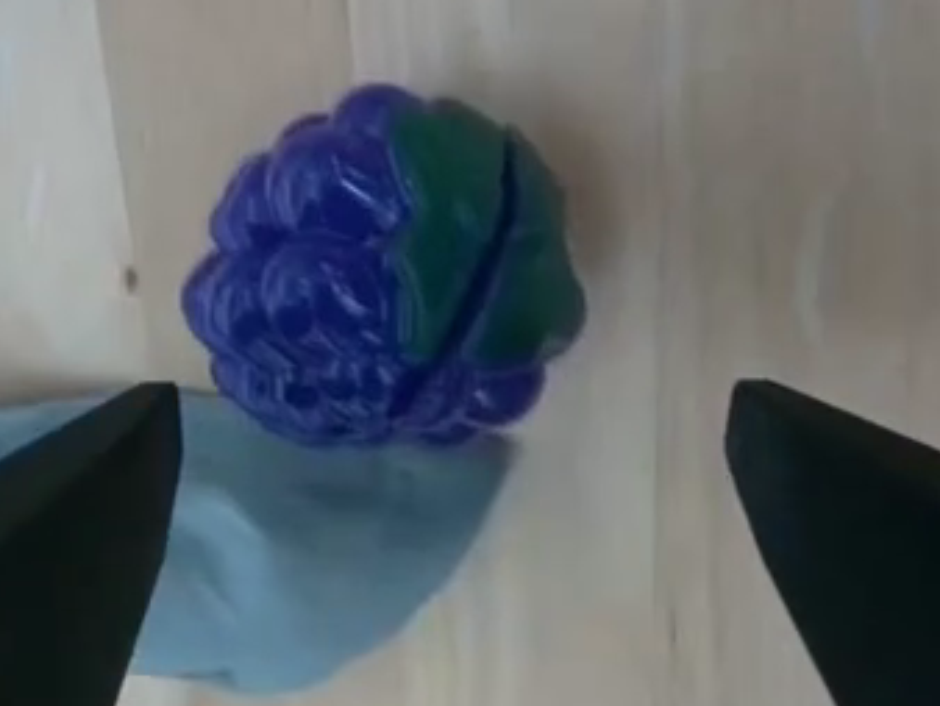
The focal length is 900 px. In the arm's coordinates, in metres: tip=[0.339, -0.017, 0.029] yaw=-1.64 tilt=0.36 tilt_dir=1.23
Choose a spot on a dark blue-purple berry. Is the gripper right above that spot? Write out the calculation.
Dark blue-purple berry: pixel (379, 265)
Where the gripper would land: (463, 428)
Error right in the image ≈ -0.010 m
Error up in the image ≈ 0.021 m
Image right, in the arm's axes = (cos(yaw), sin(yaw)) = (cos(-1.64), sin(-1.64)) = (-0.069, -0.998)
Image up, in the arm's axes = (-sin(yaw), cos(yaw)) = (0.998, -0.069)
Move = error right × image right + error up × image up = -0.010 × (-0.069, -0.998) + 0.021 × (0.998, -0.069) = (0.022, 0.009) m
Target = tip + move = (0.339, -0.017) + (0.022, 0.009) = (0.361, -0.008) m
Distance to move = √(0.022² + 0.009²) = 0.024 m
Lined up (within 0.02 m)? 0.024 ≥ 0.02, so no
